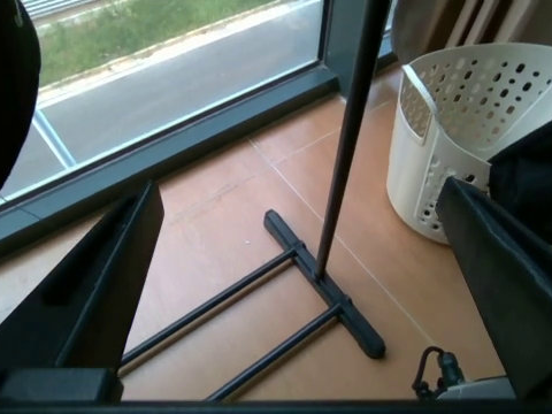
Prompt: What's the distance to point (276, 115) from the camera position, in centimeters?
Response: 117.4 cm

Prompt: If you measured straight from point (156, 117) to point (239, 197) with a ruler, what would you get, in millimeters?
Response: 327 mm

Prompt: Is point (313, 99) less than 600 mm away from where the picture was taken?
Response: nope

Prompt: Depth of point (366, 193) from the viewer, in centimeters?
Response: 103.4 cm

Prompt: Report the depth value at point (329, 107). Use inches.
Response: 47.9 in

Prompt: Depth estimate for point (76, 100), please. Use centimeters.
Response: 88.5 cm

